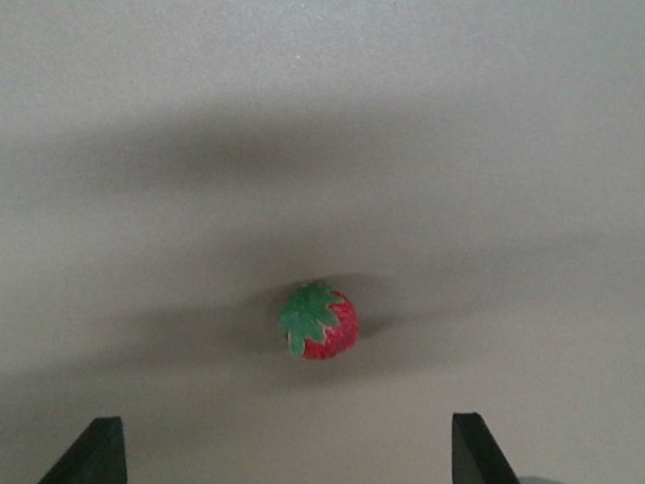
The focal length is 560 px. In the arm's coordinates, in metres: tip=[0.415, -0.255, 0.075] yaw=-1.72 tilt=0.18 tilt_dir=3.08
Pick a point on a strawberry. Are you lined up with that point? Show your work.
Strawberry: pixel (317, 321)
Spot straight below the gripper: (295, 319)
Error right in the picture ≈ 0.009 m
Error up in the picture ≈ -0.001 m
Picture right, in the arm's axes = (cos(yaw), sin(yaw)) = (cos(-1.72), sin(-1.72)) = (-0.149, -0.989)
Picture up, in the arm's axes = (-sin(yaw), cos(yaw)) = (0.989, -0.149)
Move = error right × picture right + error up × picture up = 0.009 × (-0.149, -0.989) + (-0.001) × (0.989, -0.149) = (-0.002, -0.009) m
Target = tip + move = (0.415, -0.255) + (-0.002, -0.009) = (0.413, -0.264) m
Length of the move = √((-0.002)² + (-0.009)²) = 0.009 m
Lined up (within 0.02 m)? 0.009 < 0.02, so yes
